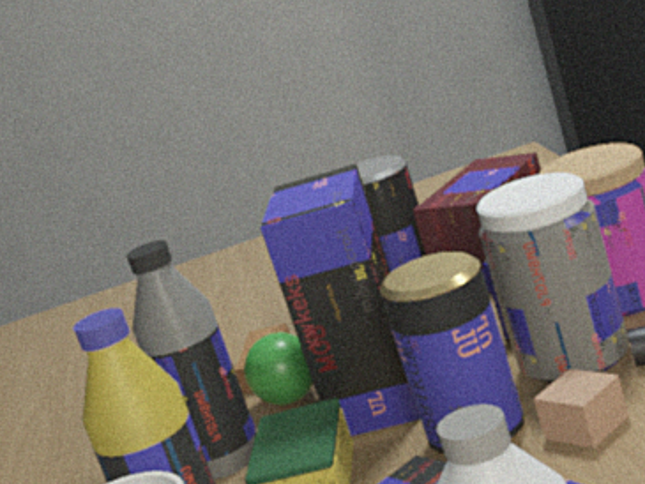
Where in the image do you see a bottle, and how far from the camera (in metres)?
(152,435), 0.706 metres

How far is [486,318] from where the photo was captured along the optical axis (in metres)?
0.787

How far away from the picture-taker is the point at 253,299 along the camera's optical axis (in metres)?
1.233

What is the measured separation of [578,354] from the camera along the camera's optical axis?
33.48 inches

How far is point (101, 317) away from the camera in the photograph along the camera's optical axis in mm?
715

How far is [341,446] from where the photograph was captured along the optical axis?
827mm

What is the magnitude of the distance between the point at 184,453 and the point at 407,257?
40.5 cm

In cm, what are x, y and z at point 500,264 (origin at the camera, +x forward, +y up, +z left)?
(84.8, -1.5, -12.1)

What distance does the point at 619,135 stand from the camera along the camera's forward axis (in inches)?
110.18

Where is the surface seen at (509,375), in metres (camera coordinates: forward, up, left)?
(0.808, -0.087, -0.121)

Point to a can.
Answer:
[449,341]

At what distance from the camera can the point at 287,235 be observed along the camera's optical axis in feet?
2.759

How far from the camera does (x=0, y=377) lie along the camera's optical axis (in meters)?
1.247
